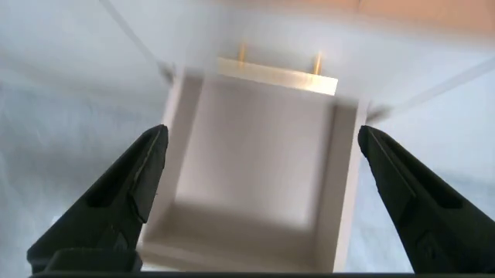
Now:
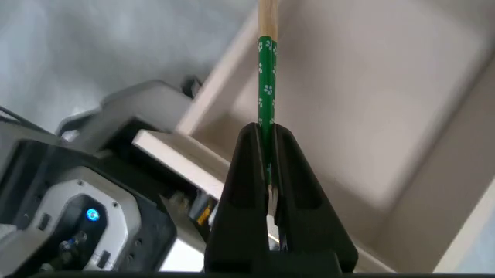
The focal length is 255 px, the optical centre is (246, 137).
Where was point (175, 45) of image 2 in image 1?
[124, 146]
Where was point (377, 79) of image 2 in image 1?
[271, 140]
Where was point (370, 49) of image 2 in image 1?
[258, 121]
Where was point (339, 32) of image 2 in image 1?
[232, 117]
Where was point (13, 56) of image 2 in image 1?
out of view
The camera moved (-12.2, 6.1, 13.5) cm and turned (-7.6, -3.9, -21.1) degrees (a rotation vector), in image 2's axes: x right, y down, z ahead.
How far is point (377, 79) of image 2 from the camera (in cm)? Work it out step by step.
Match in image 1: (271, 140)
Lens distortion: small
Corrected for the turn = (271, 140) rotated by (7.6, 3.9, 21.1) degrees = (292, 119)
Disparity in x = 292 - 377 = -85 px
Pixels from centre = 292 - 246 = 46 px
Depth = (focal length * move right - pixels from centre * move ahead) / disparity = (255 * (-12.2) - 46 * 13.5) / (-85) = (-3111 - 621) / (-85) = -3732 / (-85) = 43.9 cm
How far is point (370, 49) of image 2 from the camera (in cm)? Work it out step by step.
Match in image 1: (258, 121)
Lens distortion: small
Corrected for the turn = (258, 121) rotated by (7.6, 3.9, 21.1) degrees = (287, 96)
Disparity in x = 287 - 370 = -83 px
Pixels from centre = 287 - 246 = 41 px
Depth = (focal length * move right - pixels from centre * move ahead) / disparity = (255 * (-12.2) - 41 * 13.5) / (-83) = (-3111 - 553.5) / (-83) = -3664.5 / (-83) = 44.2 cm
